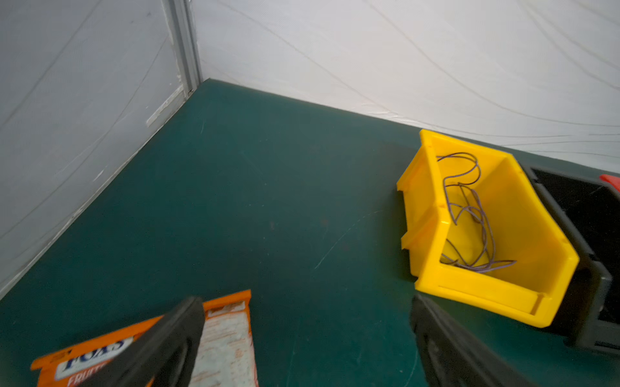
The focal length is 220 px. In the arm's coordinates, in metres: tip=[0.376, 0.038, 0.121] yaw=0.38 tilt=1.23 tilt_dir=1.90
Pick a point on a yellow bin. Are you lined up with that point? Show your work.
Yellow bin: pixel (521, 291)
Where the gripper would land if lowered vertically: (285, 353)
Error right in the image ~ 0.205 m
Error up in the image ~ 0.041 m
Image right, in the arm's axes = (cos(yaw), sin(yaw)) = (cos(0.38), sin(0.38)) = (0.929, 0.371)
Image up, in the arm's axes = (-sin(yaw), cos(yaw)) = (-0.371, 0.929)
Move = error right * image right + error up * image up = 0.205 * (0.929, 0.371) + 0.041 * (-0.371, 0.929) = (0.175, 0.114) m
New position = tip + move = (0.376, 0.038) + (0.175, 0.114) = (0.551, 0.152) m
Length of the move = sqrt(0.175**2 + 0.114**2) = 0.209 m
Lined up (within 0.02 m)? 0.209 >= 0.02, so no
